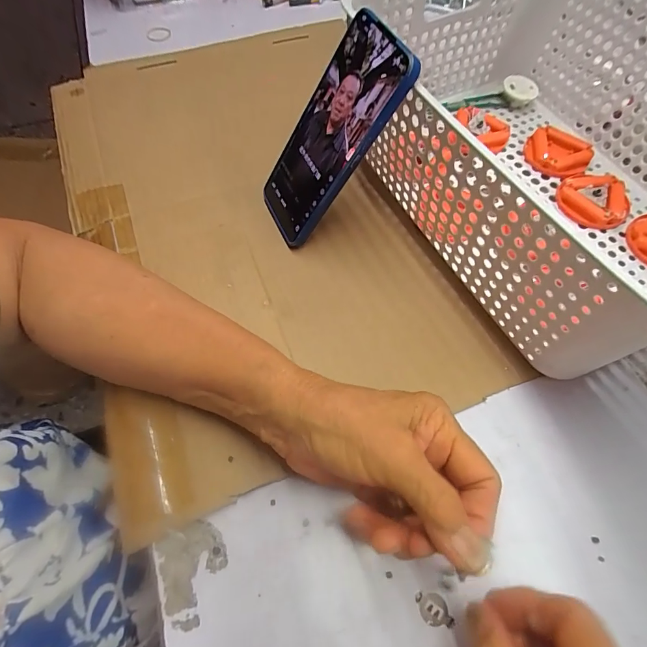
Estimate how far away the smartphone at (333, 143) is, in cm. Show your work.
Edges: (397, 36), (274, 221)
Physical span across the line of sight ≈ 17.6 cm
Apparent span = √((397 - 274)² + (221 - 36)²) = 222 px
Focal length ≈ 390 px
Distance from the camera = focal length · physical span / apparent span = 390 · 17.6 / 222 = 30.9 cm
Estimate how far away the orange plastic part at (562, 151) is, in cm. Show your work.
Edges: (525, 140), (586, 168)
Physical span across the line of sight ≈ 6.8 cm
Apparent span = √((586 - 525)² + (168 - 140)²) = 67 px
Distance from the camera = focal length · physical span / apparent span = 390 · 6.8 / 67 = 39.6 cm
